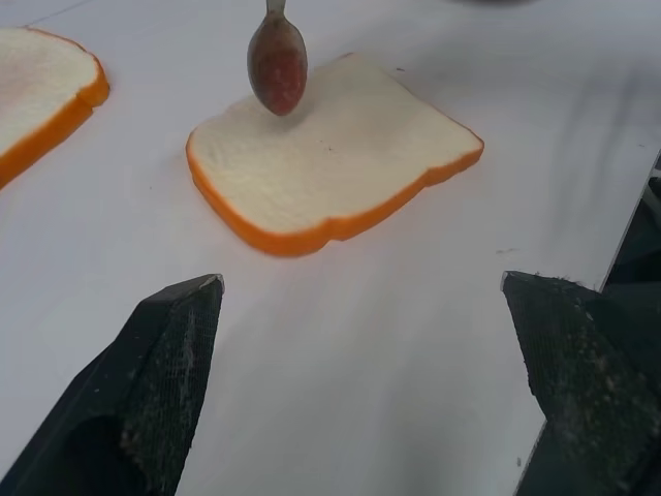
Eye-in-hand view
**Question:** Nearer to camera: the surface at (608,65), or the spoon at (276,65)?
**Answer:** spoon at (276,65)

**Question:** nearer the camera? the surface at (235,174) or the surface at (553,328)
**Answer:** surface at (553,328)

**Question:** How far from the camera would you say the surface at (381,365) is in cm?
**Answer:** 15.0

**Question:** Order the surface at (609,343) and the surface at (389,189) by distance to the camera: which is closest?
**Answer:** surface at (609,343)

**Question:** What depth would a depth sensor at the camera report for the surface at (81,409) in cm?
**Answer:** 5.6

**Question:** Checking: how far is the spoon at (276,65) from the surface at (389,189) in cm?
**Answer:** 7.4

